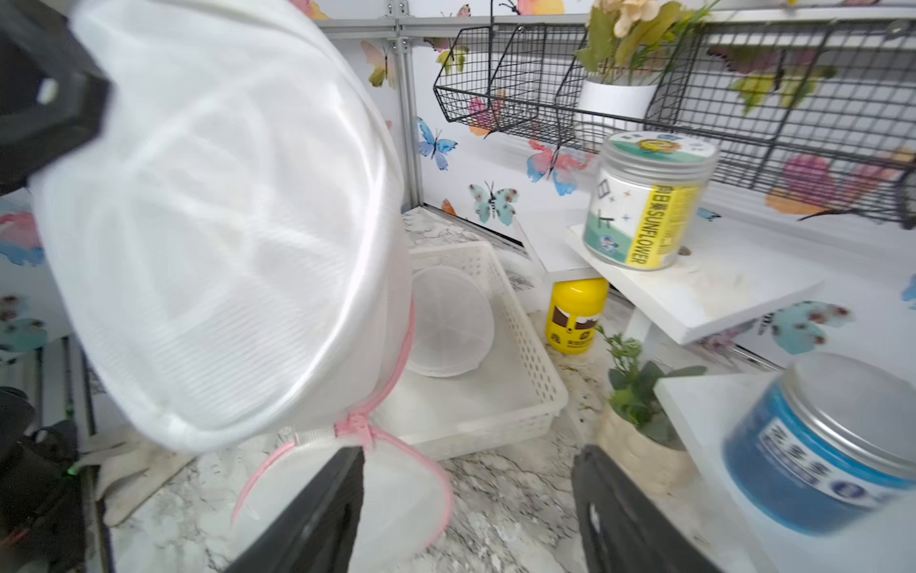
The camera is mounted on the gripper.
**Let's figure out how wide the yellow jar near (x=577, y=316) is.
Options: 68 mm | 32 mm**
68 mm

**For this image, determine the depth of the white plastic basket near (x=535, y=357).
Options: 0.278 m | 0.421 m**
0.421 m

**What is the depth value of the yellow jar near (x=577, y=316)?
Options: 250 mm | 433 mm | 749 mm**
433 mm

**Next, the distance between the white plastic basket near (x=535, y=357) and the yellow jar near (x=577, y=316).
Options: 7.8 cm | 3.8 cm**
7.8 cm

